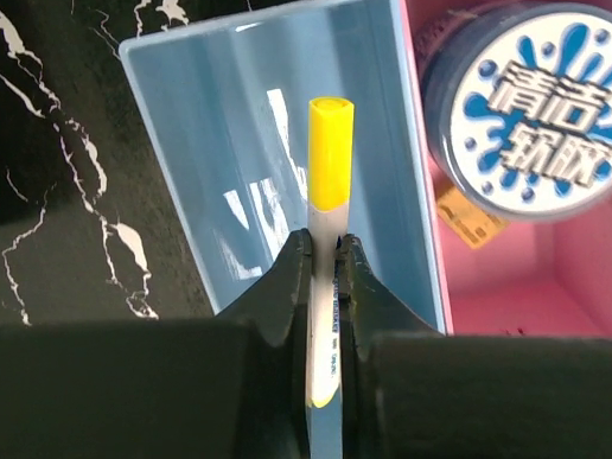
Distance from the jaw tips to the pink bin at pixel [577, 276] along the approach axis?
0.020 m
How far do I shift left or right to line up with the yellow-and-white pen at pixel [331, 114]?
right by 0.001 m
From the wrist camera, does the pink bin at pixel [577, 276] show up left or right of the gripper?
right
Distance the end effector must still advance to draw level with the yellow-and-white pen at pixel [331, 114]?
0.006 m
